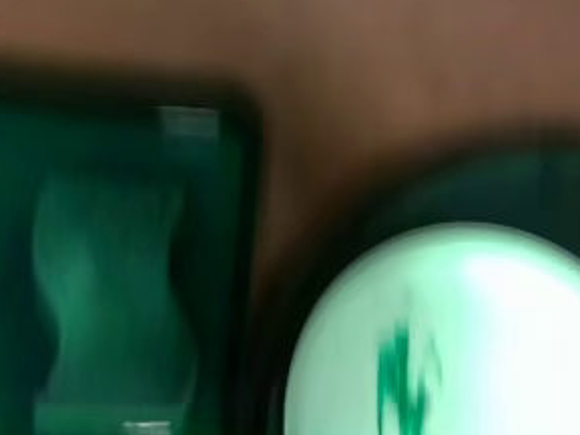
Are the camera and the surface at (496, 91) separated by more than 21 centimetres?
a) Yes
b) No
a
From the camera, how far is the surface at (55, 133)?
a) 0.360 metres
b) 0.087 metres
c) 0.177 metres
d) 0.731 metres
a
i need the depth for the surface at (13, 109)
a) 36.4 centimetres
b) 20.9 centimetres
a
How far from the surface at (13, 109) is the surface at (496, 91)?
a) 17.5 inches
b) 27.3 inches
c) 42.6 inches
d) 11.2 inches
d
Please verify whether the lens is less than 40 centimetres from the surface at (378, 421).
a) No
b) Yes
b
